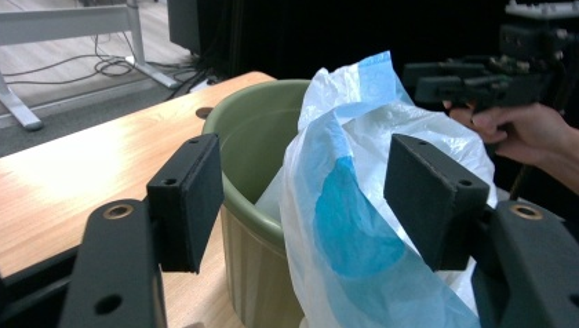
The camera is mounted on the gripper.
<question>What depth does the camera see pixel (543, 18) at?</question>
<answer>276 mm</answer>
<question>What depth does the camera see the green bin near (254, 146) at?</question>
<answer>296 mm</answer>
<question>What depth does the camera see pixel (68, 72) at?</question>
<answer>1804 mm</answer>
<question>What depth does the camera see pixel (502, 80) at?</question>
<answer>292 mm</answer>
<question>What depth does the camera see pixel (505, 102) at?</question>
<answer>299 mm</answer>
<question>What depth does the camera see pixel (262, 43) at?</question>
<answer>1691 mm</answer>
